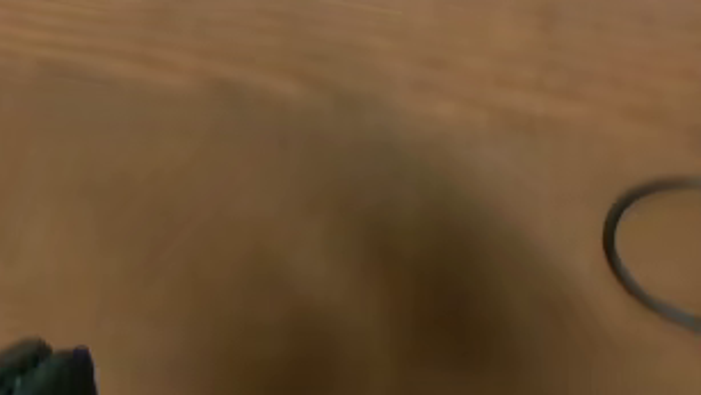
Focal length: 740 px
what depth is the point at x=494, y=263 at
Report lengths in centimetres. Just the number.
Answer:
29.4
Tell me how far it is between the point at x=115, y=277 and the point at x=309, y=252. Report lengths in centimetres. Just the number.
Answer:
7.4
Estimate how far from the lens the point at x=302, y=300 is. Report lengths in centimetres. Just the number.
Answer:
28.7
Does the gap between the lens and the point at x=12, y=293 exceed 40 cm?
Answer:
no
From this vantage point, how far off is the point at x=309, y=252, in centimetres? Just the number.
Answer:
29.7
How far does the point at x=658, y=151 lie from the point of view of this shot, in centimetres? Just the number.
Answer:
32.1
Tell me how far it is between the point at x=658, y=151 and the point at x=12, y=293. Report lengths in centimetres. Just the number.
Answer:
27.0
